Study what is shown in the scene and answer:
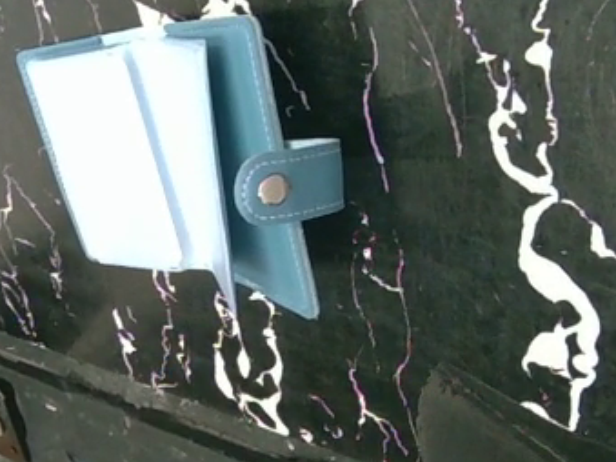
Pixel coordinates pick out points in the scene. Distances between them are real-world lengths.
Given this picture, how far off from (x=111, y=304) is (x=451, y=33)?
0.228m

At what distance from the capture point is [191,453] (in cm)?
41.8

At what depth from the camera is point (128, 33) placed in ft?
0.995

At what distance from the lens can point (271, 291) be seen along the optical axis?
0.292 metres

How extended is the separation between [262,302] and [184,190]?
0.059 m

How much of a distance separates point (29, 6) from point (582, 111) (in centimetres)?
22.8

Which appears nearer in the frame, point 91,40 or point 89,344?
point 91,40

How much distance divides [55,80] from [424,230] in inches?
6.49

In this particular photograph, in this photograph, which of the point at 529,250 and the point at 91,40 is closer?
the point at 529,250

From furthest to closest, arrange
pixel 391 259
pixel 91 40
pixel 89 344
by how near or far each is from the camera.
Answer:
pixel 89 344, pixel 91 40, pixel 391 259

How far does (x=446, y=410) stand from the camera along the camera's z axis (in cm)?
13.5

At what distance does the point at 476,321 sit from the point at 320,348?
72 mm

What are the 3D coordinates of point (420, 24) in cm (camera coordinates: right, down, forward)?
(3.2, -6.1, 24.4)

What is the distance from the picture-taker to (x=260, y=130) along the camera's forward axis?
0.828ft

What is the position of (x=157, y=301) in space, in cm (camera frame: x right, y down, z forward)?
(-7.3, 3.4, 37.1)

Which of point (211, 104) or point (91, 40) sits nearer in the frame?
point (211, 104)

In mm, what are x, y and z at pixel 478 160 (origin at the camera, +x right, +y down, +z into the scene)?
(51, -21, 253)

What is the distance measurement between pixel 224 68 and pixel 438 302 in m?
0.110

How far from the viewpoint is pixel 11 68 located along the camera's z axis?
354 millimetres

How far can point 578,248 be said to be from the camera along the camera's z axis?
9.75 inches

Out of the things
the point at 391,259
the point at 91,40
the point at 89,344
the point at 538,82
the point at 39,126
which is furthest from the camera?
the point at 89,344

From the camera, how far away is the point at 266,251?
27.9 centimetres

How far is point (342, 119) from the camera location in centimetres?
27.2
